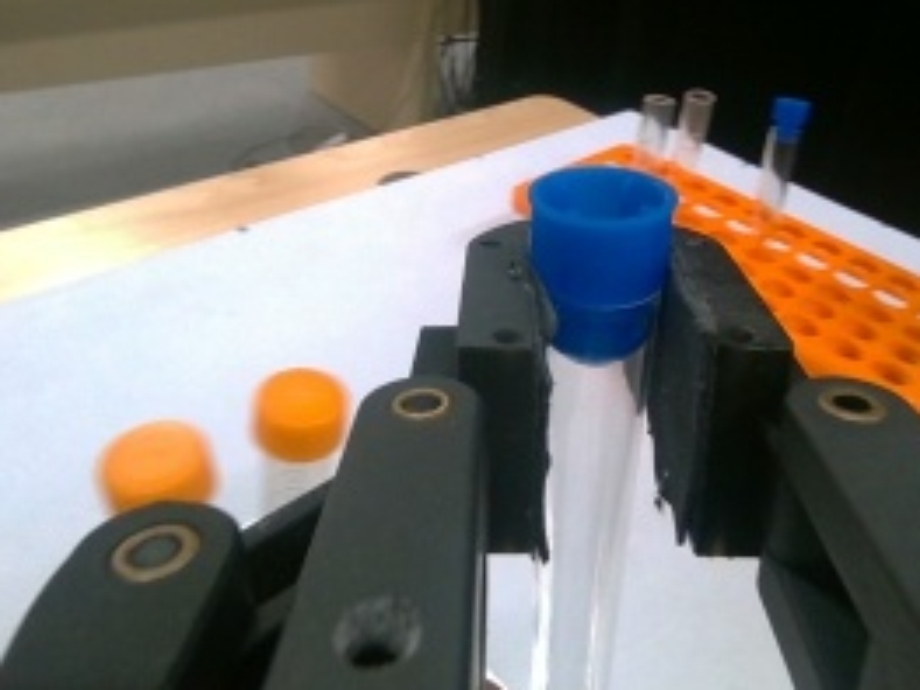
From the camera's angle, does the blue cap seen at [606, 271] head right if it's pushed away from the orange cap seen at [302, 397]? yes
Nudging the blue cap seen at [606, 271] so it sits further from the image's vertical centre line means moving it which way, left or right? right
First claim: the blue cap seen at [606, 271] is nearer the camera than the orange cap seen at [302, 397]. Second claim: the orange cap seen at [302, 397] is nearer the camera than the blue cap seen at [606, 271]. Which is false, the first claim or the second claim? the second claim
